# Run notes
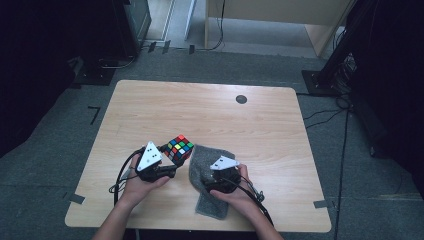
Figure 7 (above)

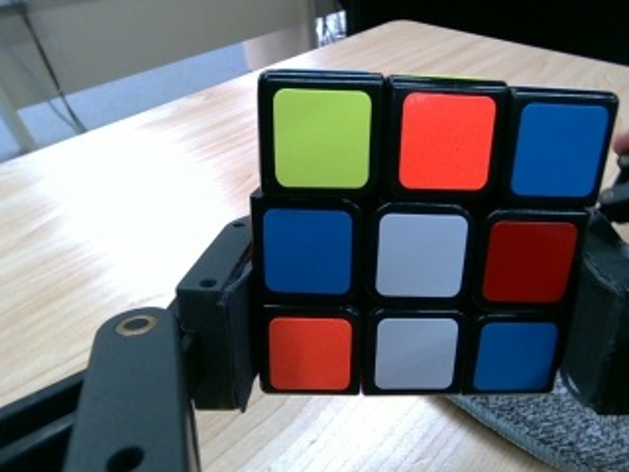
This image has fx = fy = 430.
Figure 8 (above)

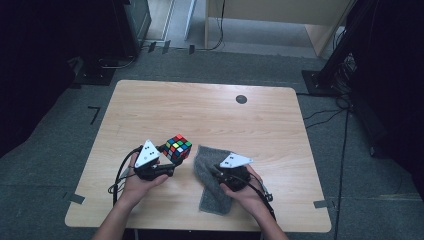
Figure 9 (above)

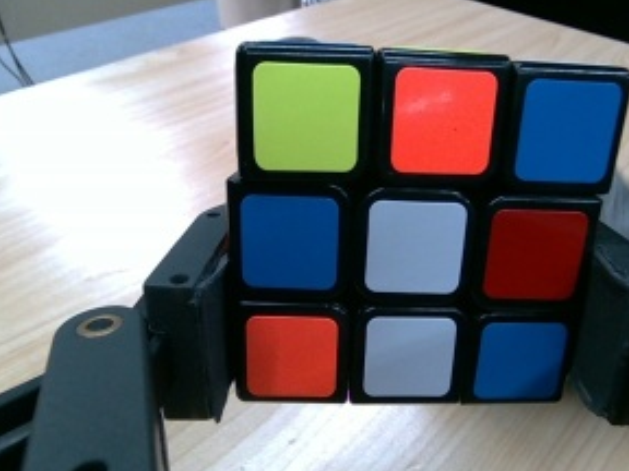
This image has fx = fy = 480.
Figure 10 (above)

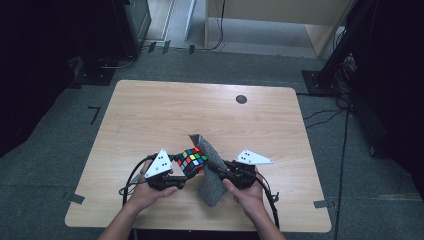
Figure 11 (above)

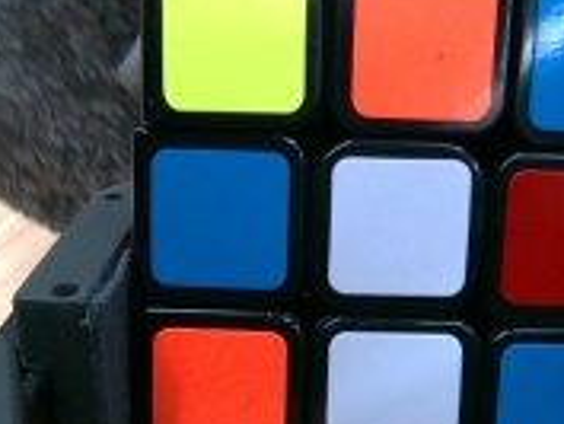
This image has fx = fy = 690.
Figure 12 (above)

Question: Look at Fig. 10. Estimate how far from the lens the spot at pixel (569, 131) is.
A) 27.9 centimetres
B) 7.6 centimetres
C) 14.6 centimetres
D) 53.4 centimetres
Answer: B) 7.6 centimetres

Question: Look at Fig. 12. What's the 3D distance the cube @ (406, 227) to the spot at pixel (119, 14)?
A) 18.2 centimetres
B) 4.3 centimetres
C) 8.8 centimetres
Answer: C) 8.8 centimetres

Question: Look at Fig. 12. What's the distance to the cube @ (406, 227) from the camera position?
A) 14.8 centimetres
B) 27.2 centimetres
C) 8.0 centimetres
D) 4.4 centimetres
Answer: C) 8.0 centimetres

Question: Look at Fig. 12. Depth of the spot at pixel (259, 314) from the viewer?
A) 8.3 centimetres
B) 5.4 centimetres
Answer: A) 8.3 centimetres

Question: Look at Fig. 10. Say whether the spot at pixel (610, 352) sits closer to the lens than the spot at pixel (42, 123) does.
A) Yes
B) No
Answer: A) Yes

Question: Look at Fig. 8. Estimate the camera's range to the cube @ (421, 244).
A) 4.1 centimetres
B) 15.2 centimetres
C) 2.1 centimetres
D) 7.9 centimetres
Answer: D) 7.9 centimetres

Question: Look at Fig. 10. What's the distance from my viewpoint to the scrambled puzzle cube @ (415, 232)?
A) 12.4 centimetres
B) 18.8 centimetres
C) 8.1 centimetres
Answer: C) 8.1 centimetres

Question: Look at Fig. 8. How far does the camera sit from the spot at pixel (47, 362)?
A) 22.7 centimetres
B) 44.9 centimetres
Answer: A) 22.7 centimetres

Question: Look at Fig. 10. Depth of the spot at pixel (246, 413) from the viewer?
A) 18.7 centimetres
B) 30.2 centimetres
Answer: A) 18.7 centimetres

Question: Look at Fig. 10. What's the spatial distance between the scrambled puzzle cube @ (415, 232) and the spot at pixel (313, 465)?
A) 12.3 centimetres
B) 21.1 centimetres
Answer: A) 12.3 centimetres

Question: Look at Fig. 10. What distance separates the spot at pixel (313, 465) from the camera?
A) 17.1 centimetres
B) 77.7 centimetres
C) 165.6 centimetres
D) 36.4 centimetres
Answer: A) 17.1 centimetres

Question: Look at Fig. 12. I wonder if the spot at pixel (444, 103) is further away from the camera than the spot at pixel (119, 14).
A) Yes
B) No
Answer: B) No

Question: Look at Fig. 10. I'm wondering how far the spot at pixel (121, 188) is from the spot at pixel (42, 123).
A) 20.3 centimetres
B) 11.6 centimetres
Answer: B) 11.6 centimetres

